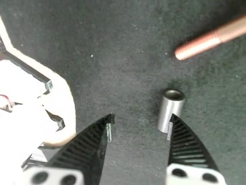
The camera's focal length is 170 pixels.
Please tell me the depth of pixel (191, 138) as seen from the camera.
around 10 cm
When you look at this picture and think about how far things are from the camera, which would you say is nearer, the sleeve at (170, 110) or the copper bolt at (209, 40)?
the copper bolt
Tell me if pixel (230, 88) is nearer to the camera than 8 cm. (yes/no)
no
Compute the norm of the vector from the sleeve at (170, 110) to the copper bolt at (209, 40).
around 6 cm
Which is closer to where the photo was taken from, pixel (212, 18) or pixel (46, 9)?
pixel (212, 18)
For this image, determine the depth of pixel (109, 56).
around 15 cm
